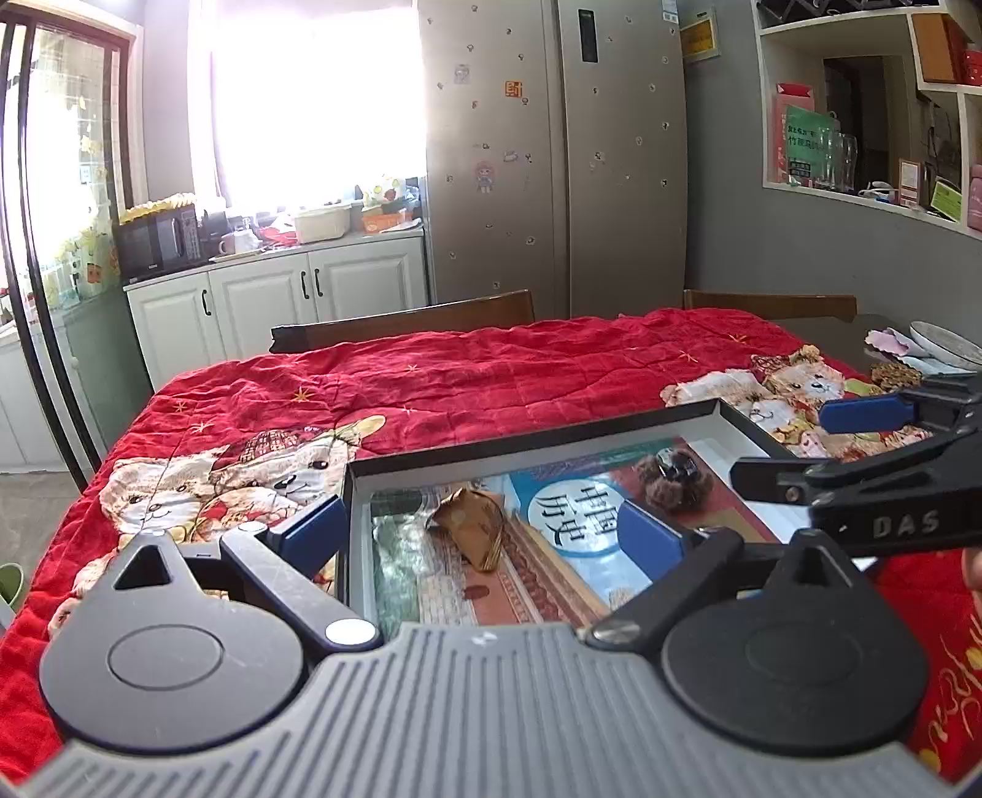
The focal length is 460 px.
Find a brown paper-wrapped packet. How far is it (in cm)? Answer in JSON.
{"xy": [468, 514], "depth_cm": 26.0}
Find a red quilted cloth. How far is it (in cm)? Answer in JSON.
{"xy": [441, 389], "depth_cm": 49.5}
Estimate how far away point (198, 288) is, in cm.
158.3
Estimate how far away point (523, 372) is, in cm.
52.0
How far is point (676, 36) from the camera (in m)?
1.148
